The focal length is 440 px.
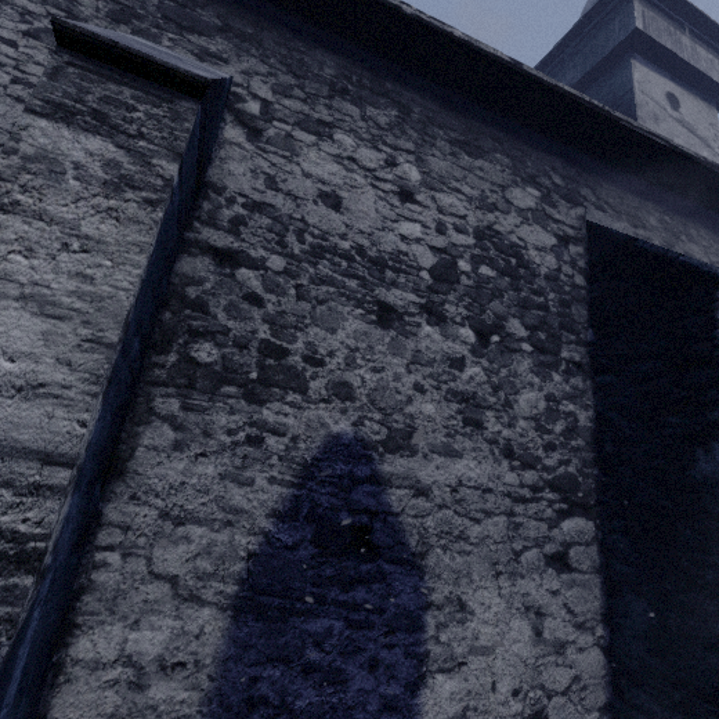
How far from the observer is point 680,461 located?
3.26 metres

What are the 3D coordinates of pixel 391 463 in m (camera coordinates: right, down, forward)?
(0.22, 0.73, 3.13)

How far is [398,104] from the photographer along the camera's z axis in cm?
398

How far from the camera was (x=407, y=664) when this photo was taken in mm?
2851

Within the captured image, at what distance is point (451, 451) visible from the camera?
3334mm

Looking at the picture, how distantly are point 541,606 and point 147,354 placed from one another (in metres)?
3.27

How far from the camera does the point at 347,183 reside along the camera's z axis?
3.55 meters

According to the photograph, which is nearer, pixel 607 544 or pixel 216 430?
pixel 216 430

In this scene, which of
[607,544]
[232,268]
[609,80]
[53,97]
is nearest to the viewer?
[53,97]

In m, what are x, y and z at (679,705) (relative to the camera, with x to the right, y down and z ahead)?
(2.07, 2.24, 2.96)

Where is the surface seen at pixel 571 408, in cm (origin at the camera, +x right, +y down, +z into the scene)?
(184, 42, 389)

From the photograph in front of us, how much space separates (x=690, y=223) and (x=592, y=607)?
4.55 metres

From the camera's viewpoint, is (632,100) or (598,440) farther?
(632,100)

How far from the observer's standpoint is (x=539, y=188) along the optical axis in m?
4.44

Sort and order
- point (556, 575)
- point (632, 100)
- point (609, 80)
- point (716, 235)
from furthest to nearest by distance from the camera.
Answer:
point (609, 80), point (632, 100), point (716, 235), point (556, 575)

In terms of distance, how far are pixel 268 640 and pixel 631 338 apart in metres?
3.62

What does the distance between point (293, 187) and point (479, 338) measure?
6.28ft

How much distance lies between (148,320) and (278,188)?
4.95 ft

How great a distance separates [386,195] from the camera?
12.1ft

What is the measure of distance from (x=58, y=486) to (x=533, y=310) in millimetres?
3694

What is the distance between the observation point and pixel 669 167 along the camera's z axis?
495 cm

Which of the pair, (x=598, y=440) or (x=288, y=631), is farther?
(x=598, y=440)

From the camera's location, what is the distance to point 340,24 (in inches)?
151
